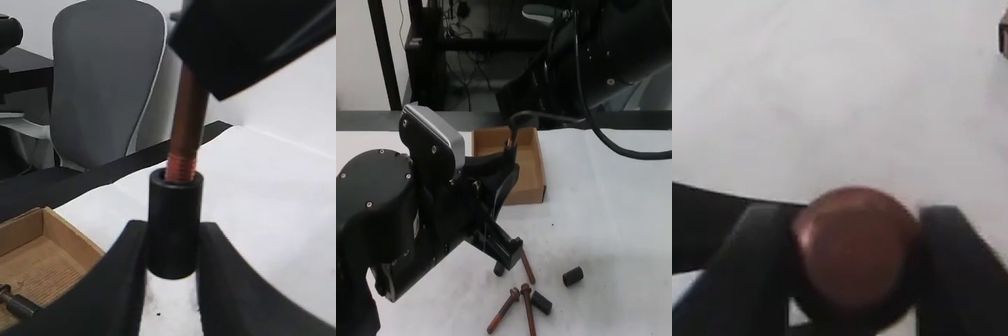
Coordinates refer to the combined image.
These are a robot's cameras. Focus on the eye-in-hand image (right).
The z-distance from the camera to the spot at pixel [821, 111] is 17.5 in.
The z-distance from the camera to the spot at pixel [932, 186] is 16.6 in.
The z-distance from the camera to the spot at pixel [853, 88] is 17.5 in.
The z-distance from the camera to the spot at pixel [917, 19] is 17.6 in.
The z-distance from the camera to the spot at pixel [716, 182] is 17.5 in.
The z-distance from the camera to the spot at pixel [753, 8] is 18.4 in.
